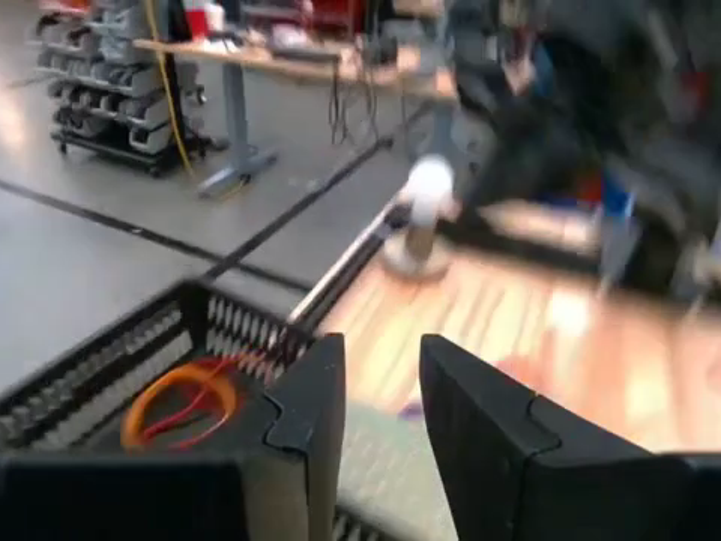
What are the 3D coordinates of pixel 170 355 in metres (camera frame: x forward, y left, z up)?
(0.298, 0.119, -0.053)

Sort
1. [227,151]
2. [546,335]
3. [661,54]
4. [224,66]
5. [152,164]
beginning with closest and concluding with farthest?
[661,54]
[546,335]
[224,66]
[152,164]
[227,151]

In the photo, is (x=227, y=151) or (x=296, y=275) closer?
(x=296, y=275)

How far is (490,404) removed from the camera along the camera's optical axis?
0.235ft

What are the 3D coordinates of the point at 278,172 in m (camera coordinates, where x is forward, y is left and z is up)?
(3.025, 0.514, 0.614)

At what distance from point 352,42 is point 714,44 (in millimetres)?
2250

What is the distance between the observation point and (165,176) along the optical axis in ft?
9.51

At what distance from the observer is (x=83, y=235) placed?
7.561 ft

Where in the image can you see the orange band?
[187, 408]

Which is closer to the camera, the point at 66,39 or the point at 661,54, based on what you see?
the point at 661,54

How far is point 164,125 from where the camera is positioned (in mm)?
2756

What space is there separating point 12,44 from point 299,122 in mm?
3406

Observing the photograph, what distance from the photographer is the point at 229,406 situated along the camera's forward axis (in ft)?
0.93

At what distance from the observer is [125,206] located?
2.57 metres

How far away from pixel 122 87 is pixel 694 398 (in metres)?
2.84

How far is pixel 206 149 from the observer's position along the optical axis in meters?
3.17

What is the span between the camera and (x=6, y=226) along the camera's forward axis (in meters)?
2.34

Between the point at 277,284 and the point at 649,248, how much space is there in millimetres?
1613
